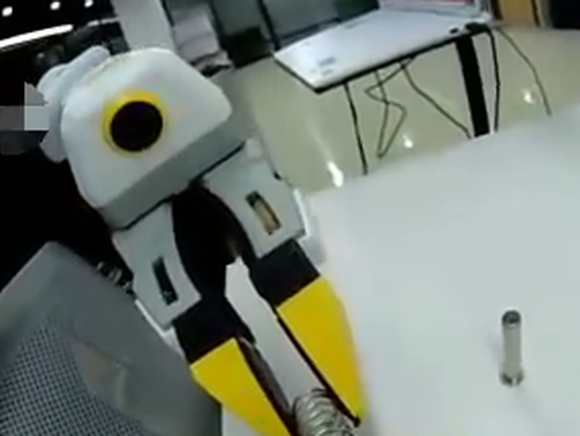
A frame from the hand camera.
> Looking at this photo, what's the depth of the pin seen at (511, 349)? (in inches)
8.5 inches
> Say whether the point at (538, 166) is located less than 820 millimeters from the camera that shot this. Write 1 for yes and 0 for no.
1
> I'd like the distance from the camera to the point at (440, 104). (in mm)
2700 millimeters
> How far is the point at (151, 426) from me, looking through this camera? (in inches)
10.5 inches
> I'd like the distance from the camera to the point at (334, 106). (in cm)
338.2 centimeters
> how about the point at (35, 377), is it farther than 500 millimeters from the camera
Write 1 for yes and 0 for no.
0
